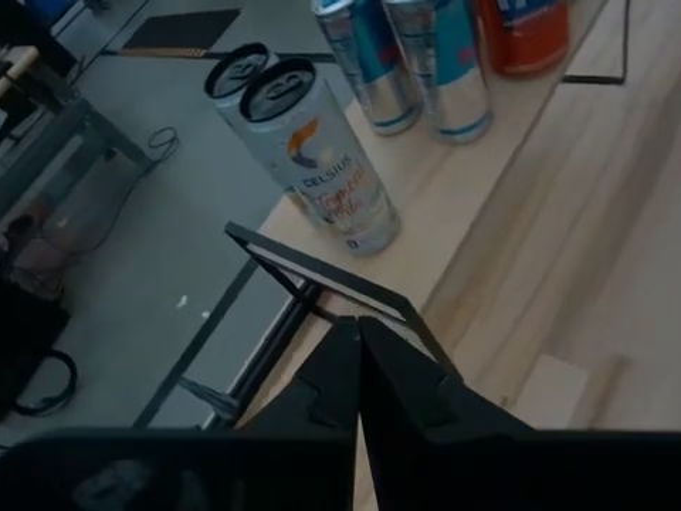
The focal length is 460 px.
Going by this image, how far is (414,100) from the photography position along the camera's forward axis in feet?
1.39

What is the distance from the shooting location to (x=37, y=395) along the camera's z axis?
1970mm

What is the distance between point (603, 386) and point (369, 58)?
33.5cm

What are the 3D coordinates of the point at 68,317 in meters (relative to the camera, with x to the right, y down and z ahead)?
(-1.356, 0.308, 2.211)

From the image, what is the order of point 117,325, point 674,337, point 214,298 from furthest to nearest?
point 117,325, point 214,298, point 674,337

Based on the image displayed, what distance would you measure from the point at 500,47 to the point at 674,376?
303mm

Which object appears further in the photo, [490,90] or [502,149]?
[490,90]

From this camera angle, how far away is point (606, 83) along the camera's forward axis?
55.4 cm

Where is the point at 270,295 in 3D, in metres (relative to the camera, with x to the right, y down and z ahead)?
(-0.267, 0.153, 1.723)

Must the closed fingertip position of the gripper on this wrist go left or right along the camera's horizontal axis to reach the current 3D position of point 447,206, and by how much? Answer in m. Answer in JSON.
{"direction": "right", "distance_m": 0.081}

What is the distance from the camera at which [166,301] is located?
6.418 feet

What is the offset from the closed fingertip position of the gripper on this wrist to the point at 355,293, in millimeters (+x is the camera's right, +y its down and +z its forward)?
(6, 7, 226)

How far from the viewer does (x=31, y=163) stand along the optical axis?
2.12 meters

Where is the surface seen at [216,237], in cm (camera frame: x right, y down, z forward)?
(-56.0, -7.9, 204.2)

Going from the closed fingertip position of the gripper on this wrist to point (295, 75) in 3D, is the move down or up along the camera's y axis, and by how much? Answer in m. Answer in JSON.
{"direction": "up", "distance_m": 0.130}

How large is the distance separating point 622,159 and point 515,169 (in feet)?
0.34

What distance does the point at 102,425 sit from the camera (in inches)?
68.34

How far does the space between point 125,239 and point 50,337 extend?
59.4 cm

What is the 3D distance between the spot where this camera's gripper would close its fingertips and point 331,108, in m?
0.20

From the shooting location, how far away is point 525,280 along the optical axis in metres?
0.47

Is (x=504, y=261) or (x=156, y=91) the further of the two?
(x=156, y=91)

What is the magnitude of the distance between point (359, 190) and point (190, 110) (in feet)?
9.09

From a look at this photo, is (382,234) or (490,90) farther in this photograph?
(490,90)

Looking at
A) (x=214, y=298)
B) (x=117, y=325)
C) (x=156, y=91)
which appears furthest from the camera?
(x=156, y=91)

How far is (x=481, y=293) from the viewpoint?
0.48m

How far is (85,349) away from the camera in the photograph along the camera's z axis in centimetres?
201.8

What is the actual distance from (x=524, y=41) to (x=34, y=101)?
241.3 cm
